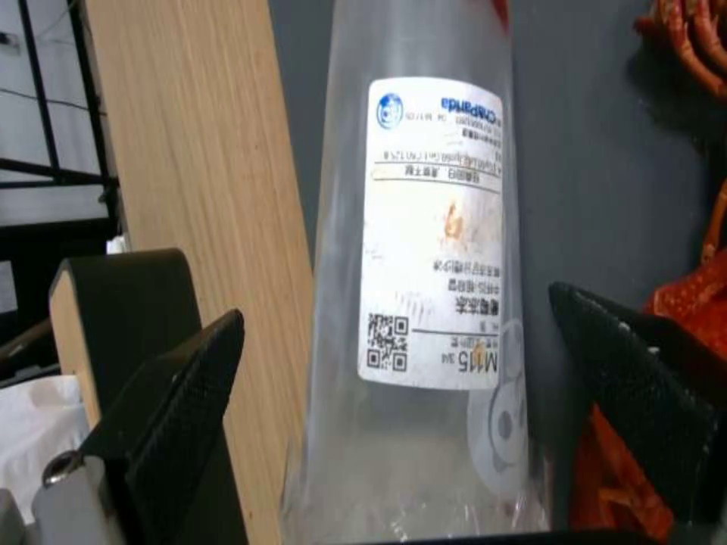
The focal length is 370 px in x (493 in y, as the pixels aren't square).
Q: Which of the surface at column 693, row 247 or the surface at column 569, row 465 is the shorter distance from the camera?
Options: the surface at column 569, row 465 | the surface at column 693, row 247
A: the surface at column 693, row 247
Q: What depth would a depth sensor at the camera report for the surface at column 568, row 456?
Options: 4.1 centimetres | 16.1 centimetres | 8.2 centimetres | 2.1 centimetres
A: 16.1 centimetres
Q: Depth of the surface at column 588, row 434 from the viewer?
Options: 118.9 centimetres | 59.4 centimetres | 14.8 centimetres | 29.6 centimetres
A: 14.8 centimetres
Q: Camera-to-surface at column 602, row 276 range?
Options: 9.9 centimetres | 14.7 centimetres | 21.9 centimetres | 6.6 centimetres
A: 14.7 centimetres
